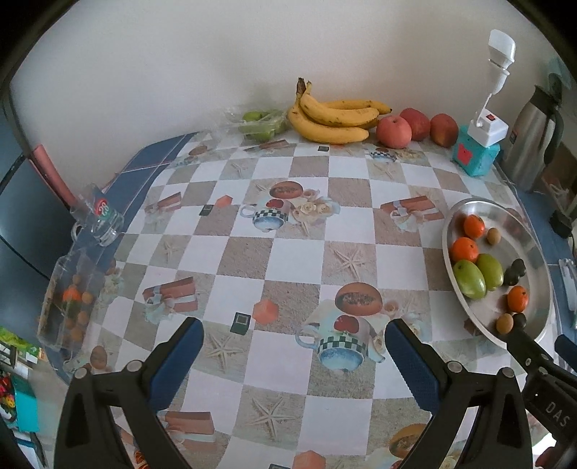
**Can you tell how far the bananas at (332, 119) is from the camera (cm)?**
35.6

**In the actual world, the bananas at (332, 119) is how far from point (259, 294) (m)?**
0.337

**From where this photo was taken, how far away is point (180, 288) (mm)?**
265

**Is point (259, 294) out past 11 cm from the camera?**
yes

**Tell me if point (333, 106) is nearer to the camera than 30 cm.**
no

